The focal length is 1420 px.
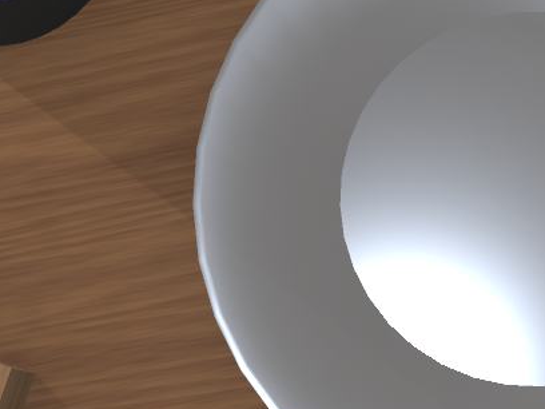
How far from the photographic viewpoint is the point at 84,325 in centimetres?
49.5

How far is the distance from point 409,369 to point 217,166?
0.306ft

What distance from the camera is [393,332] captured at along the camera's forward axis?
47.4 centimetres

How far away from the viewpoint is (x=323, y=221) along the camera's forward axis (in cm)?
48.3

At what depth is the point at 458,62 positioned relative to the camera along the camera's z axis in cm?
48.8

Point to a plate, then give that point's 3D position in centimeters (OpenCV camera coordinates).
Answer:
[494,203], at (7.5, 0.0, 47.7)

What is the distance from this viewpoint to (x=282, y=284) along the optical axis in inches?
18.67

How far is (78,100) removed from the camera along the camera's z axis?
1.677 feet

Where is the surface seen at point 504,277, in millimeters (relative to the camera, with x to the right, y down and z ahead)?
(77, 24, 472)

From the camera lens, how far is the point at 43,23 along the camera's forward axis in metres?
0.509

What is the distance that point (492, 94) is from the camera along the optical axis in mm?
484

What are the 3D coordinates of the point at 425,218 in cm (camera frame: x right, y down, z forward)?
(5.2, 0.5, 48.0)

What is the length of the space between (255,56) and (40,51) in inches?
3.32
